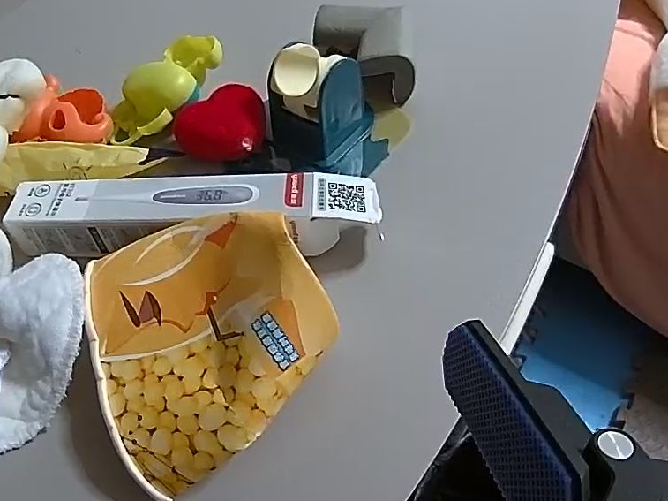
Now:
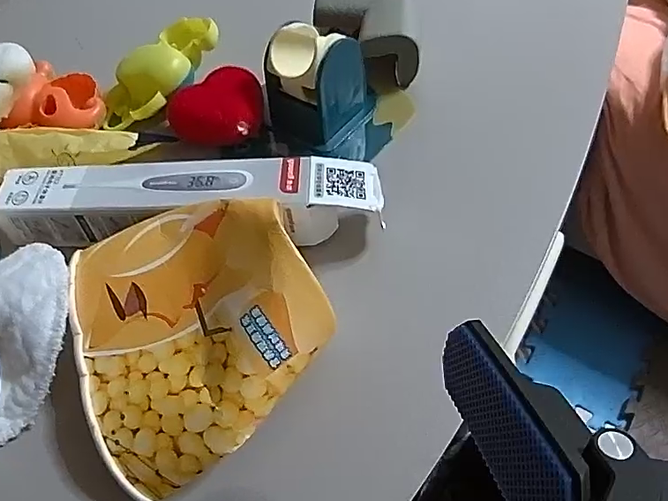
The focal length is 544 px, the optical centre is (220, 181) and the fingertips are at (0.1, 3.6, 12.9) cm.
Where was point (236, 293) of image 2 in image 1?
[247, 300]
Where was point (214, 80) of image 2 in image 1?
[219, 98]
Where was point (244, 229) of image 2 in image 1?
[254, 240]
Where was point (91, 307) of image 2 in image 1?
[106, 315]
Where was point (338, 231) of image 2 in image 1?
[339, 243]
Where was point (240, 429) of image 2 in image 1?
[251, 428]
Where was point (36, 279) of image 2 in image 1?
[52, 288]
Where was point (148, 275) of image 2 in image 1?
[161, 284]
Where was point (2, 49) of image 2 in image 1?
[12, 64]
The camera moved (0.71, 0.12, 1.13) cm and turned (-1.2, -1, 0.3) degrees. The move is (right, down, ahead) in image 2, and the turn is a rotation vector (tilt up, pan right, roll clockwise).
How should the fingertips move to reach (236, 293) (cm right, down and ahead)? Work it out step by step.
Match in image 1: (247, 300)
Lens distortion: small
Without the rotation = (247, 300) rotated by (1.2, 1, -0.3) degrees = (257, 288)
Disparity in x = 257 - 236 = 21 px
Pixels from centre = 257 - 220 = 37 px
Depth = (focal length * move right - pixels from centre * move ahead) / disparity = (544 * 0.71 - 37 * 1.13) / 21 = (386.24 - 41.81) / 21 = 344.43 / 21 = 16.4 cm
Right of the camera = (x - centre x) * depth / focal length = (236 - 220) * 16.4 / 544 = 0.5 cm
Down from the camera = (y - centre y) * depth / focal length = (293 - 181) * 16.4 / 544 = 3.4 cm
Offset = (right, down, depth) - fingertips = (0.5, 3.4, 16.4) - (0.1, 3.6, 12.9) = (0.4, -0.2, 3.5) cm
Is that point where the fingertips would close? no
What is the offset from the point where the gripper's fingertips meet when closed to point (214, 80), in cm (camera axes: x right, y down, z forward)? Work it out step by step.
Match in image 1: (219, 98)
Lens distortion: small
Without the rotation = (219, 98) rotated by (1.2, 1, -0.3) degrees = (228, 86)
Disparity in x = 228 - 214 = 14 px
Pixels from centre = 228 - 220 = 8 px
Depth = (focal length * move right - pixels from centre * move ahead) / disparity = (544 * 0.71 - 8 * 1.13) / 14 = (386.24 - 9.04) / 14 = 377.2 / 14 = 26.9 cm
Right of the camera = (x - centre x) * depth / focal length = (214 - 220) * 26.9 / 544 = -0.3 cm
Down from the camera = (y - centre y) * depth / focal length = (80 - 181) * 26.9 / 544 = -5.0 cm
Offset = (right, down, depth) - fingertips = (-0.3, -5.0, 26.9) - (0.1, 3.6, 12.9) = (-0.4, -8.6, 14.0) cm
Is that point where the fingertips would close? no
